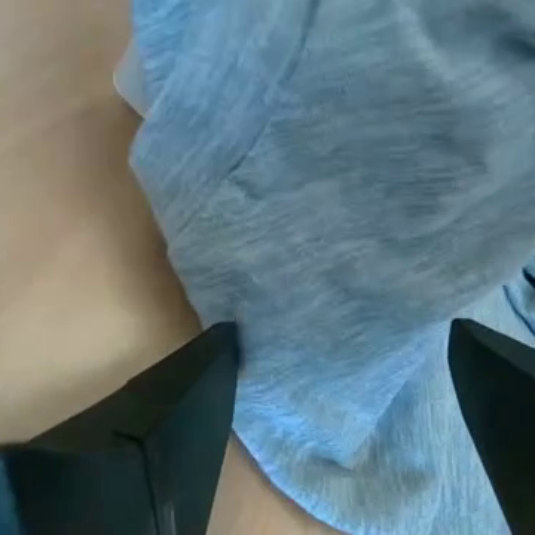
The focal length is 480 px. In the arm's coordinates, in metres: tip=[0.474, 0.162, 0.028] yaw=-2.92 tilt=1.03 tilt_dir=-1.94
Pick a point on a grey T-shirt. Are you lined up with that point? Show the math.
Grey T-shirt: pixel (384, 193)
Going straight down, the gripper lands at: (319, 355)
Gap right in the picture ≈ -0.013 m, ignoring height (the point only appears right of the landing spot because of the viewpoint)
Gap up in the picture ≈ 0.024 m
Picture right, in the arm's axes = (cos(yaw), sin(yaw)) = (cos(-2.92), sin(-2.92)) = (-0.976, -0.220)
Picture up, in the arm's axes = (-sin(yaw), cos(yaw)) = (0.220, -0.976)
Move = gap right · picture right + gap up · picture up = -0.013 · (-0.976, -0.220) + 0.024 · (0.220, -0.976) = (0.018, -0.021) m
New position = tip + move = (0.474, 0.162) + (0.018, -0.021) = (0.492, 0.141) m
Length of the move = √(0.018² + (-0.021)²) = 0.028 m
Lined up (within 0.02 m)? 0.028 ≥ 0.02, so no
